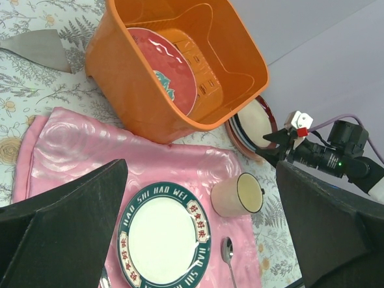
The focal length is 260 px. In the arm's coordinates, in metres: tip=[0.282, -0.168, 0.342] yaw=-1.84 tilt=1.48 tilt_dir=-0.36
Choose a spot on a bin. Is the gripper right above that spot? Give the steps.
Bin: at (131, 75)
Where the gripper would land: (43, 237)
Offset right in the picture ~ 0.020 m
Offset up in the picture ~ 0.221 m
Picture right, in the arm's axes = (cos(yaw), sin(yaw)) = (cos(-1.84), sin(-1.84)) = (-0.266, -0.964)
Picture up, in the arm's axes = (-sin(yaw), cos(yaw)) = (0.964, -0.266)
Move = offset right * picture right + offset up * picture up = 0.020 * (-0.266, -0.964) + 0.221 * (0.964, -0.266) = (0.208, -0.078) m
Target = tip + move = (0.282, -0.168) + (0.208, -0.078) = (0.490, -0.246) m
Length of the move = sqrt(0.208**2 + (-0.078)**2) = 0.222 m
Lined up (within 0.02 m)? 0.222 >= 0.02, so no
